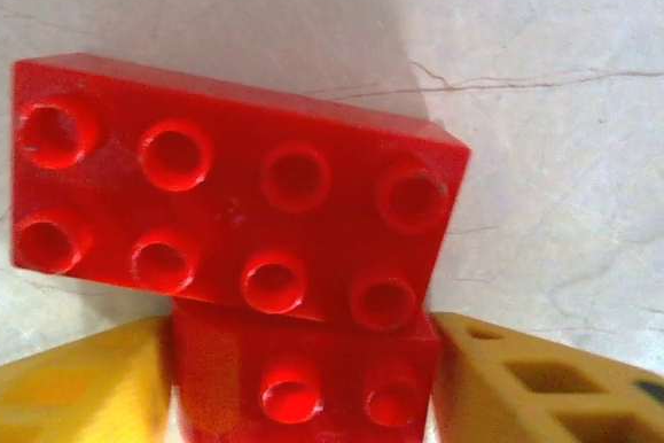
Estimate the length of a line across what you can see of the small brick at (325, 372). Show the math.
Actual size ≈ 4.4 cm
Endpoints: (177, 372), (434, 372)
Size in the image = 434 − 177 = 257 px
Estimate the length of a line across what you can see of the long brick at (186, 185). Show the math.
Actual size ≈ 6.1 cm
Endpoints: (14, 154), (443, 233)
Size in the image = √((443 − 14)² + (233 − 154)²) = 436 px
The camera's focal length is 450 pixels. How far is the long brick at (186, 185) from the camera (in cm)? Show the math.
Distance = focal length × actual size / size in the image = 450 × 6.1 / 436 = 6.3 cm
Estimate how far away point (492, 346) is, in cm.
7.4
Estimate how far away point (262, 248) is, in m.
0.065
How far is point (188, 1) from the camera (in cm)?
7.4
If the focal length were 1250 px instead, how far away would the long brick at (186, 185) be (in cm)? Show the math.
Distance = focal length × actual size / size in the image = 1250 × 6.1 / 436 = 17.5 cm
